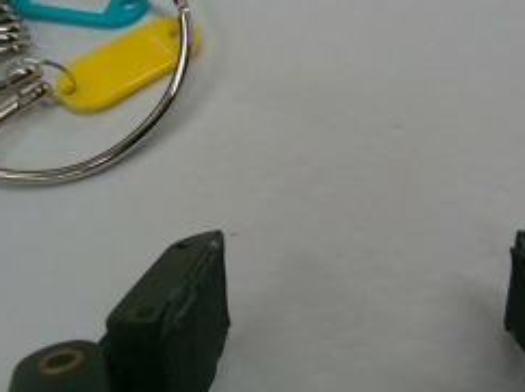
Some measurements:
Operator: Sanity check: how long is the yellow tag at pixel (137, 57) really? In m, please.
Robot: about 0.042 meters
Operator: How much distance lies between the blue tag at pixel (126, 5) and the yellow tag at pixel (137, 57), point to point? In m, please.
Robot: about 0.030 meters
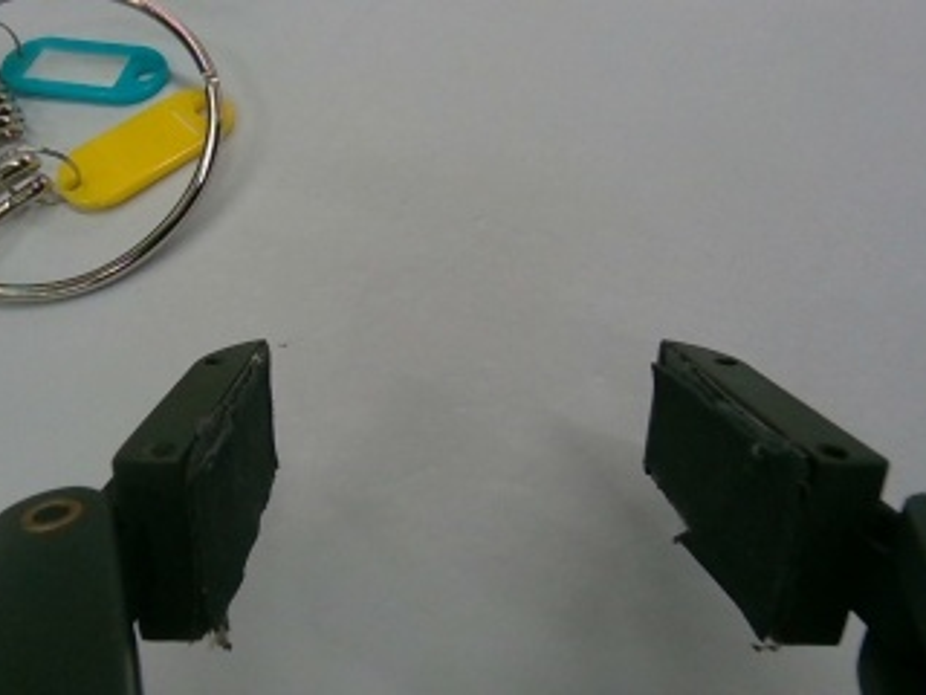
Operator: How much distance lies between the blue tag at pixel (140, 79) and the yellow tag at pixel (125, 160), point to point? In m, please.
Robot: about 0.032 meters
